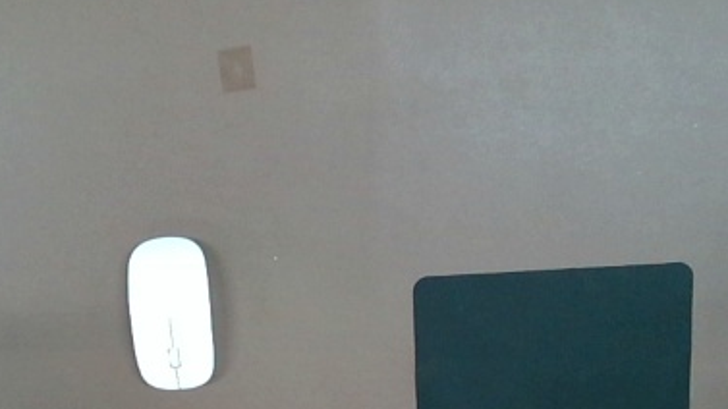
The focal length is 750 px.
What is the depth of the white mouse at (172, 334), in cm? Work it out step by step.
Real size ≈ 11.2 cm
Opposite edges: (163, 237), (177, 389)
Size in the image = √((177 - 163)² + (389 - 237)²) = 153 px
Depth = focal length × real size / size in the image = 750 × 11.2 / 153 = 54.9 cm
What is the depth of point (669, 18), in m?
0.519
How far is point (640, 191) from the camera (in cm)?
53.8
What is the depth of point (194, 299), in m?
0.543
